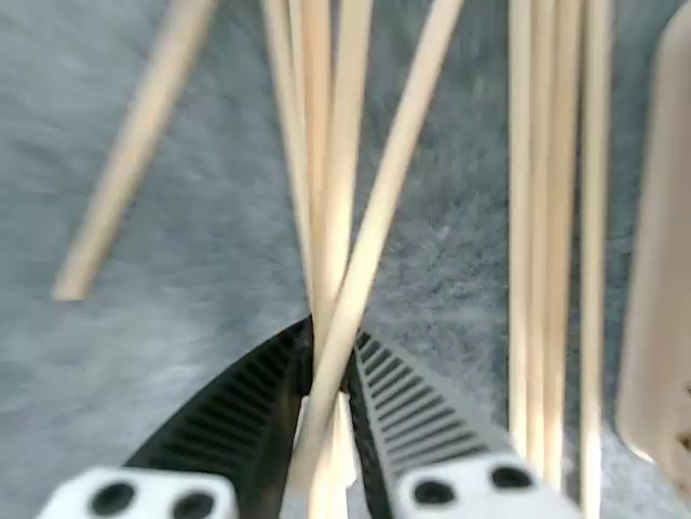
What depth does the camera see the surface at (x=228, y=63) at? 143 millimetres
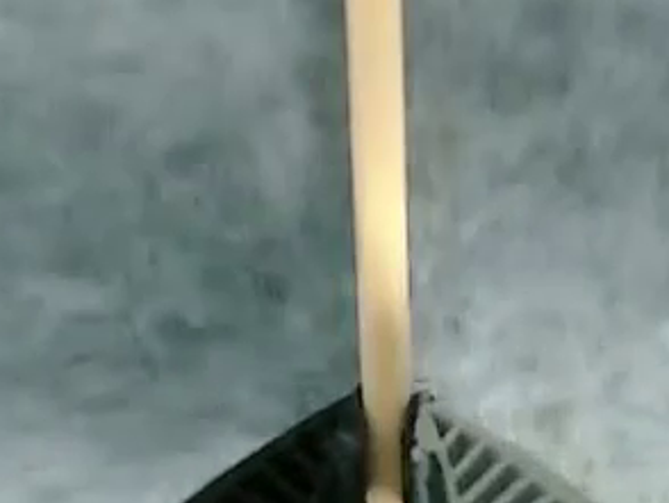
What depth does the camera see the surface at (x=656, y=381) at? 118 millimetres
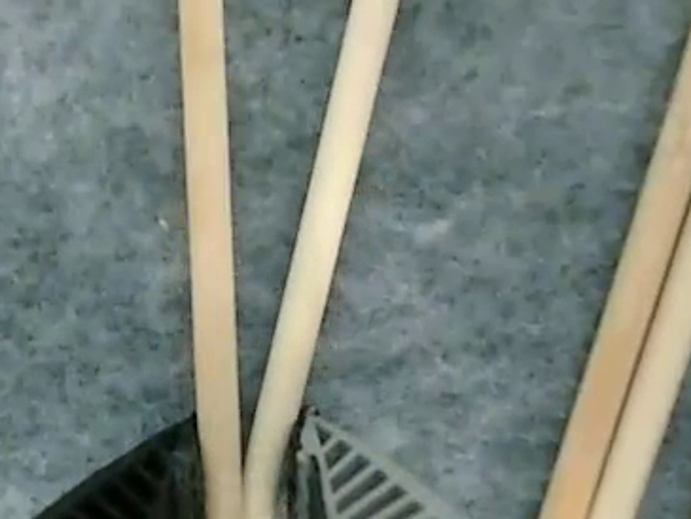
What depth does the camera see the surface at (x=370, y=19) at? 117 millimetres
